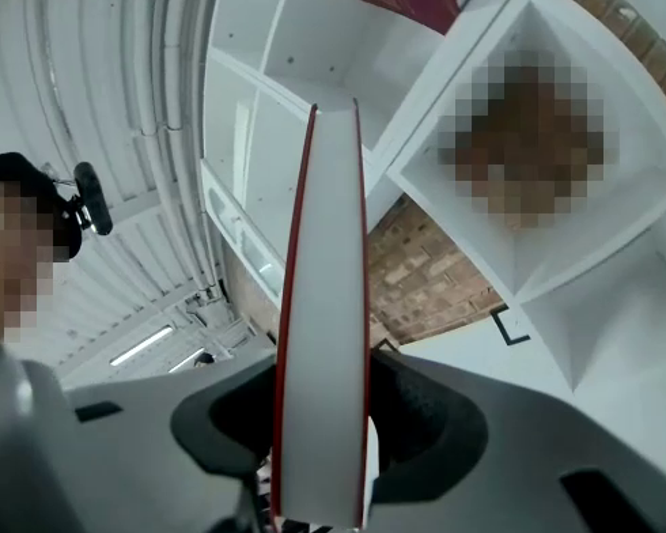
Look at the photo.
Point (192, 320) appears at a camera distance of 387.9 centimetres.
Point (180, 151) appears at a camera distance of 105.0 centimetres.
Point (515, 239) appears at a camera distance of 33.6 centimetres.
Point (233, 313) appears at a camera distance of 407.9 centimetres.
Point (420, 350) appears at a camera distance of 74.3 centimetres.
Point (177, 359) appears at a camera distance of 428.4 centimetres.
